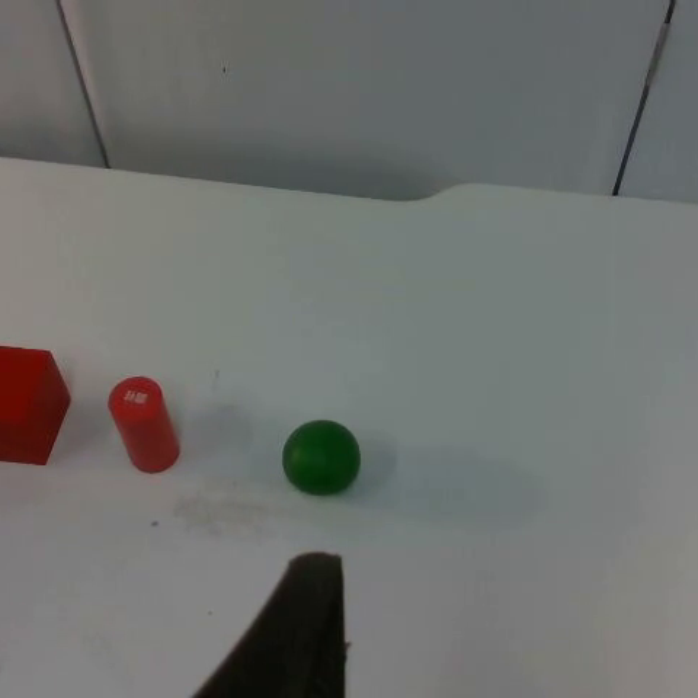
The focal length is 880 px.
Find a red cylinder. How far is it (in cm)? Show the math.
Pixel: (135, 400)
Endpoints: (120, 433), (167, 417)
Size in pixels = sqrt((167 - 120)^2 + (433 - 417)^2) = 50 px
Real size: about 2.6 cm
Distance = focal length * real size / size in pixels = 880 * 2.6 / 50 = 45.8 cm
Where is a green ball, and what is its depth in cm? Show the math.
Pixel: (322, 450)
Endpoints: (282, 458), (359, 458)
Size in pixels = 359 - 282 = 77 px
Real size: about 4.4 cm
Distance = focal length * real size / size in pixels = 880 * 4.4 / 77 = 50.3 cm
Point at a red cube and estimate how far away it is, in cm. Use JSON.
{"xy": [2, 406], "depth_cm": 49.2}
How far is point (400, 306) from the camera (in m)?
0.61
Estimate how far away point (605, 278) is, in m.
0.63
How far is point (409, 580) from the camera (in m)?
0.49
